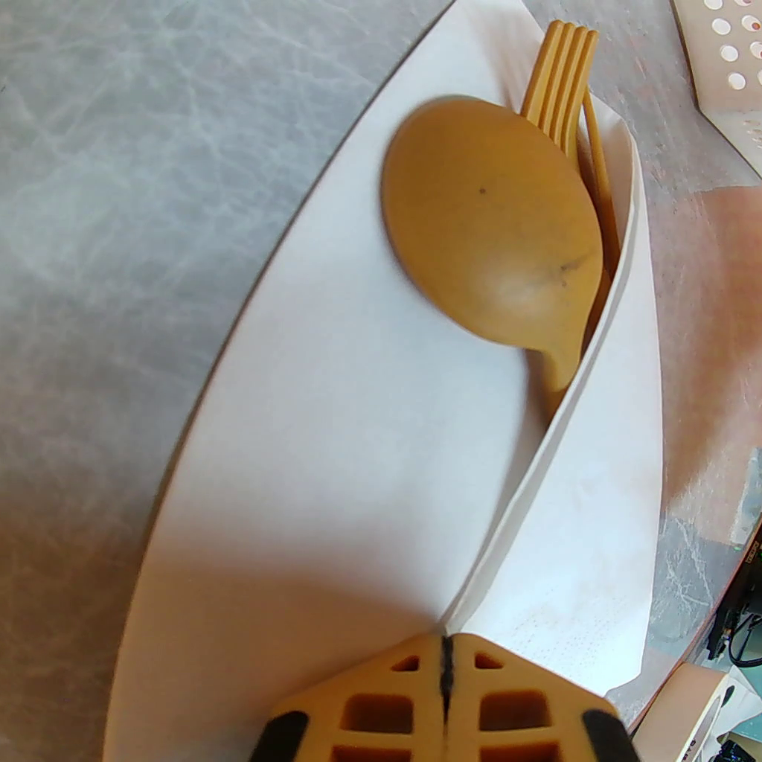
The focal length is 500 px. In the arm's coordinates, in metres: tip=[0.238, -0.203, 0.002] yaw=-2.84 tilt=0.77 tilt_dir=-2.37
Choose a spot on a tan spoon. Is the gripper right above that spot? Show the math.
Tan spoon: at (487, 223)
Going straight down, the gripper lands at: (403, 626)
Gap right in the image ~ 0.001 m
Gap up in the image ~ 0.073 m
Image right, in the arm's axes = (cos(yaw), sin(yaw)) = (cos(-2.84), sin(-2.84)) = (-0.955, -0.297)
Image up, in the arm's axes = (-sin(yaw), cos(yaw)) = (0.297, -0.955)
Move = gap right * image right + gap up * image up = 0.001 * (-0.955, -0.297) + 0.073 * (0.297, -0.955) = (0.021, -0.070) m
Target = tip + move = (0.238, -0.203) + (0.021, -0.070) = (0.259, -0.273) m
Length of the move = sqrt(0.021**2 + (-0.070)**2) = 0.073 m
Lined up (within 0.02 m)? 0.073 >= 0.02, so no
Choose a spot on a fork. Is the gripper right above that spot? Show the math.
Fork: at (562, 82)
Going straight down, the gripper lands at: (403, 626)
Gap right in the image ~ 0.024 m
Gap up in the image ~ 0.107 m
Image right, in the arm's axes = (cos(yaw), sin(yaw)) = (cos(-2.84), sin(-2.84)) = (-0.955, -0.297)
Image up, in the arm's axes = (-sin(yaw), cos(yaw)) = (0.297, -0.955)
Move = gap right * image right + gap up * image up = 0.024 * (-0.955, -0.297) + 0.107 * (0.297, -0.955) = (0.009, -0.109) m
Target = tip + move = (0.238, -0.203) + (0.009, -0.109) = (0.247, -0.312) m
Length of the move = sqrt(0.009**2 + (-0.109)**2) = 0.109 m
Lined up (within 0.02 m)? 0.109 >= 0.02, so no
